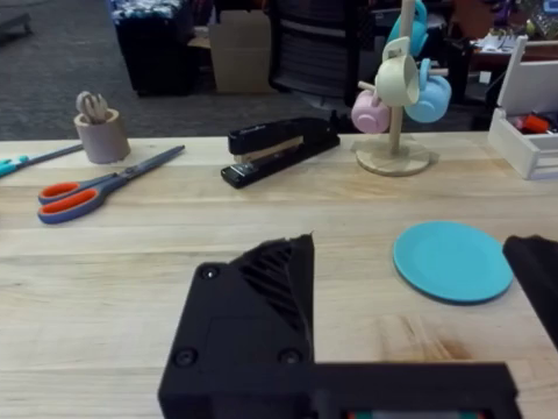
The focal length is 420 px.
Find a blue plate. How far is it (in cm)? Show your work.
Position in the image: (450, 261)
Endpoints: (396, 243), (510, 281)
Size in the image = sqrt((510 - 396)^2 + (281 - 243)^2) = 120 px
Physical size ≈ 11.2 cm
Distance from the camera = focal length * physical size / size in the image = 420 * 11.2 / 120 = 39.2 cm
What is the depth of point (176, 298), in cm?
39.3
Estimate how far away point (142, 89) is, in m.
3.100
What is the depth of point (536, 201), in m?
0.507
